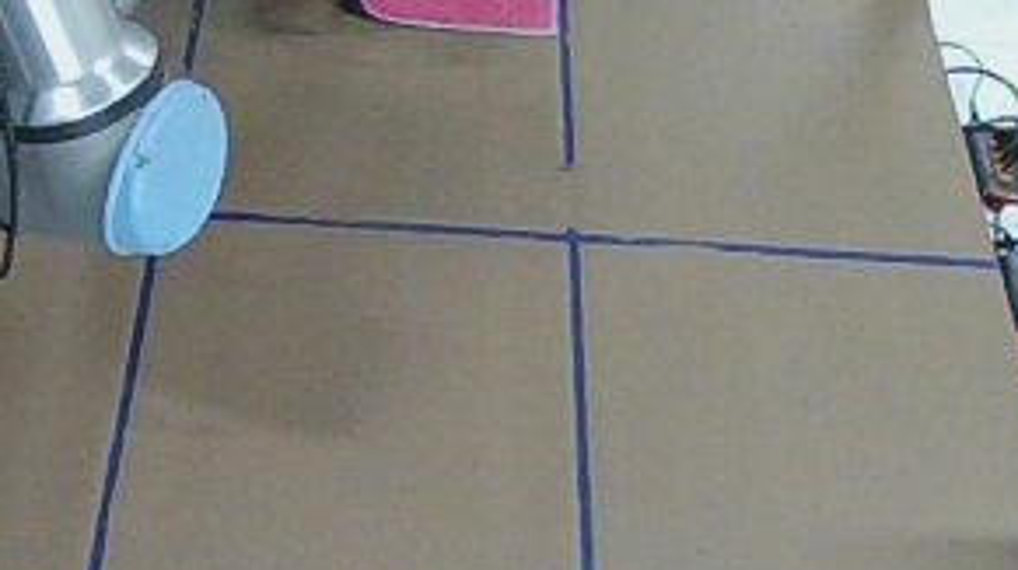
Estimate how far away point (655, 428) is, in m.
1.118
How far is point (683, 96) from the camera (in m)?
1.342
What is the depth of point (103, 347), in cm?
116.4
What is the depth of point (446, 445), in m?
1.108
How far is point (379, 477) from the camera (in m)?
1.090
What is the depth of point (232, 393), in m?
1.135
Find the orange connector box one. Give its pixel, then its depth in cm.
(1002, 155), 137.2 cm
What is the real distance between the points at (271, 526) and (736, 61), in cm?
71.7
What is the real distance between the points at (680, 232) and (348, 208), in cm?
32.2
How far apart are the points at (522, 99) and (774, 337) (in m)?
0.354
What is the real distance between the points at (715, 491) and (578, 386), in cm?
14.5
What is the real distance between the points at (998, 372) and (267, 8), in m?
0.810
